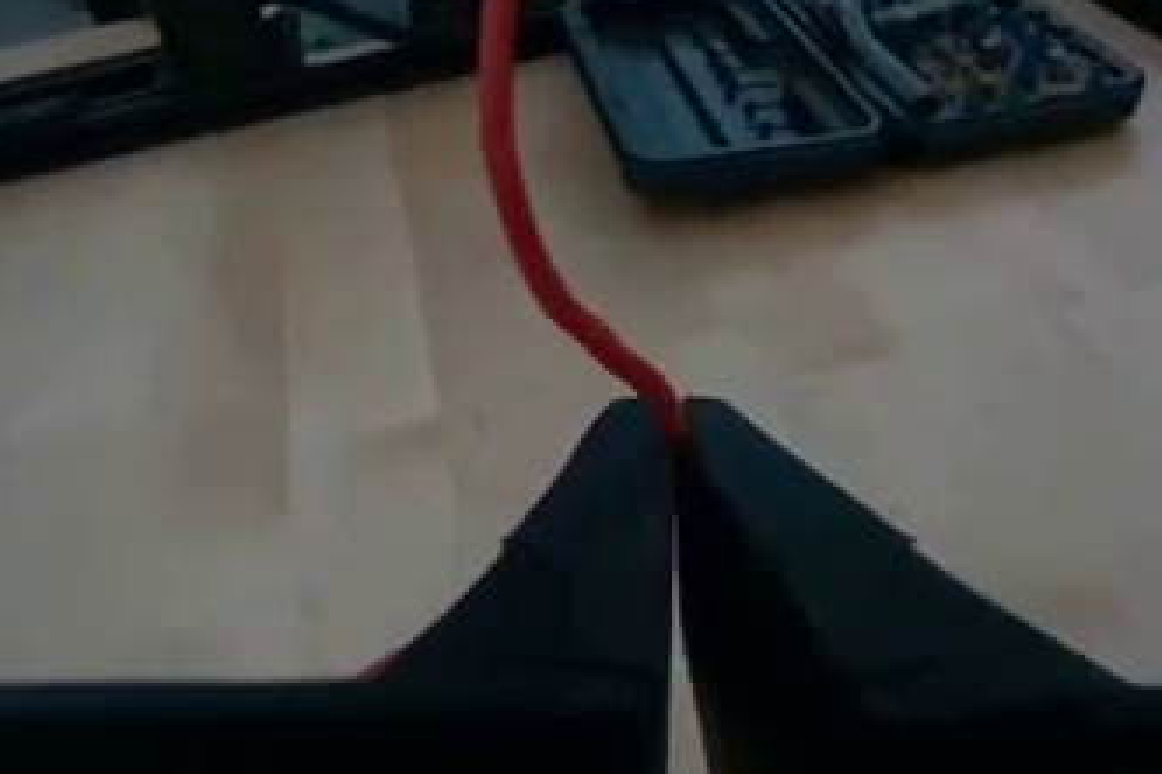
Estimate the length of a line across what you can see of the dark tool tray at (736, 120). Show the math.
True size ≈ 9.3 cm
Edge pixels: (597, 107), (835, 67)
Size in pixels = √((835 − 597)² + (107 − 67)²) = 241 px
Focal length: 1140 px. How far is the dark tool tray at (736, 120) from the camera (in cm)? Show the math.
Distance = focal length × true size / size in pixels = 1140 × 9.3 / 241 = 44.0 cm
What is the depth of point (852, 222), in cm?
36.6
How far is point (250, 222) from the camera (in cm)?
42.5
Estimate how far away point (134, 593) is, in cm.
27.8
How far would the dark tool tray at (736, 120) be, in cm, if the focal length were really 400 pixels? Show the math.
Distance = focal length × true size / size in pixels = 400 × 9.3 / 241 = 15.4 cm
